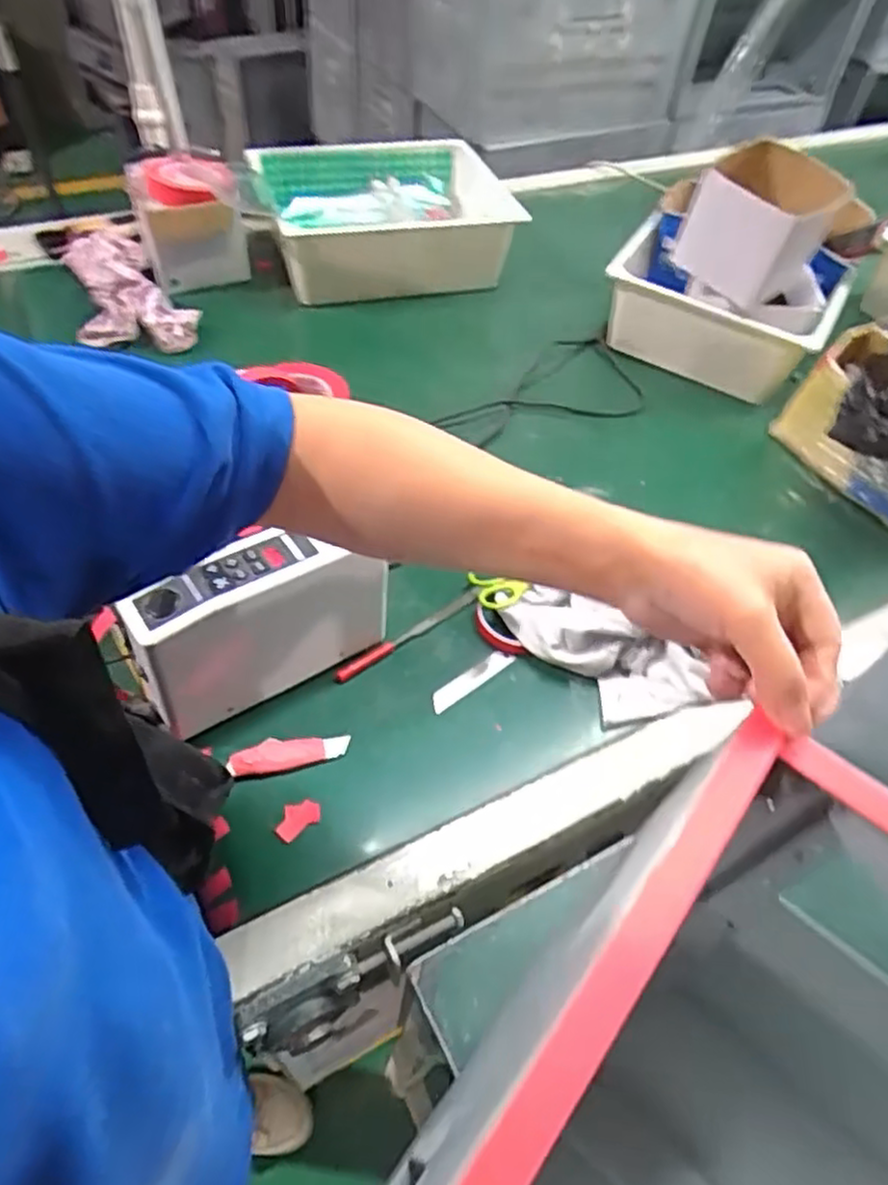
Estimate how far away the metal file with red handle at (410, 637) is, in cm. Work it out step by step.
Edges: (334, 680), (476, 593)
Real size ~ 16.1 cm
Size in pixels = sqrt((476 - 334)**2 + (680 - 593)**2) = 167 px
Focal length ~ 720 px
Distance from the camera = focal length * real size / size in pixels = 720 * 16.1 / 167 = 69.4 cm
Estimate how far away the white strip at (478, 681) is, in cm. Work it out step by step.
Edges: (433, 711), (513, 655)
Real size ~ 9.1 cm
Size in pixels = sqrt((513 - 433)**2 + (711 - 655)**2) = 98 px
Distance from the camera = focal length * real size / size in pixels = 720 * 9.1 / 98 = 66.9 cm
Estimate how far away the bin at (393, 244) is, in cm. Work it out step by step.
Edges: (275, 230), (530, 215)
Real size ~ 38.9 cm
Size in pixels = sqrt((530 - 275)**2 + (230 - 215)**2) = 255 px
Distance from the camera = focal length * real size / size in pixels = 720 * 38.9 / 255 = 109.8 cm
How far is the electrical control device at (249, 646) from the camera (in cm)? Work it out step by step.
Edges: (142, 692), (388, 567)
Real size ~ 22.9 cm
Size in pixels = sqrt((388 - 142)**2 + (692 - 567)**2) = 276 px
Distance from the camera = focal length * real size / size in pixels = 720 * 22.9 / 276 = 59.7 cm
